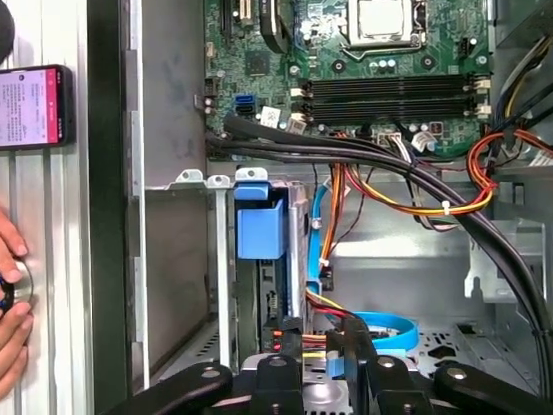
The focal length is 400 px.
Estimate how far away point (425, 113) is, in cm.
33.0
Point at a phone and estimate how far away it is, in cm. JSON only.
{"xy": [20, 105], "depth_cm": 38.9}
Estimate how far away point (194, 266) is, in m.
0.334
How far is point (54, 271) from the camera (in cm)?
39.9
